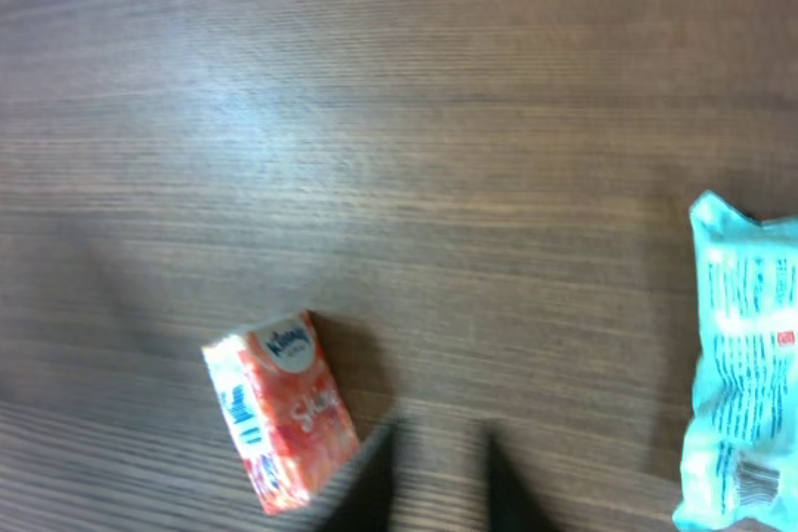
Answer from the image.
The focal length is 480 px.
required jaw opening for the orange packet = 1.9 in
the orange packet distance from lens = 7.6 in
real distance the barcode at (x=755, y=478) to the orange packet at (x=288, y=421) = 6.9 in
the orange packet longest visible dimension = 2.8 in
